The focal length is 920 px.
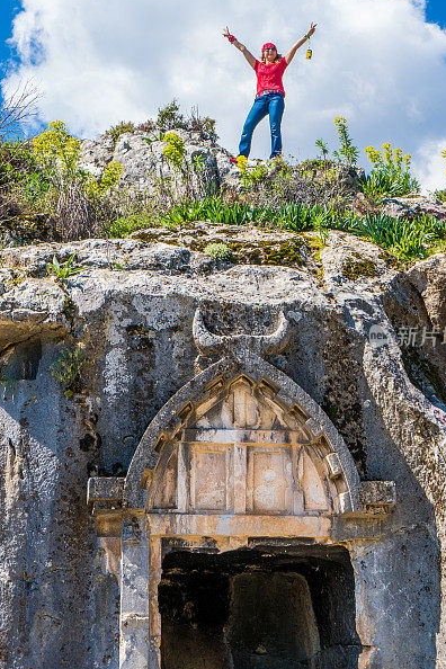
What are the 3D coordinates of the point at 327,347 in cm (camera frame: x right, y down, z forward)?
(98, 12, 863)

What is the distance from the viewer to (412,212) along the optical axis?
1299 centimetres

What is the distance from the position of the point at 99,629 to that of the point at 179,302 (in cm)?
296

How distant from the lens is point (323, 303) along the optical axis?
345 inches

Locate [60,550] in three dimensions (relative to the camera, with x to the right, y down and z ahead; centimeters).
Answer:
(-136, 181, 773)

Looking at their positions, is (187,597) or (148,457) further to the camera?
(187,597)

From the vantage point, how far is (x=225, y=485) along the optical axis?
802 centimetres

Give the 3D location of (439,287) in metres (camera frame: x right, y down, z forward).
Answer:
(2.23, -0.48, 9.40)

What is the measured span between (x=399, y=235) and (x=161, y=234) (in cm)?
285

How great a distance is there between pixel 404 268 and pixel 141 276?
2.89 m

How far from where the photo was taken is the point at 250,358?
26.8 ft

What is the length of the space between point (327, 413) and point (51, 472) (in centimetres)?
253

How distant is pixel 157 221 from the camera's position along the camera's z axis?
11565mm

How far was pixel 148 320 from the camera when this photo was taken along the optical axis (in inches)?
333

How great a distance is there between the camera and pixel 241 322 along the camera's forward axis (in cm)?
862

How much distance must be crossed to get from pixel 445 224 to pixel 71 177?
5278mm

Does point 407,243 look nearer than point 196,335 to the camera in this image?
No

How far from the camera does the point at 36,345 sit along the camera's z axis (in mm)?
8483

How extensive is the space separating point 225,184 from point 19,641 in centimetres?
907

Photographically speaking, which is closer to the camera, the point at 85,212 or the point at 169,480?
the point at 169,480

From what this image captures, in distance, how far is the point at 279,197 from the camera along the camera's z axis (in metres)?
13.1
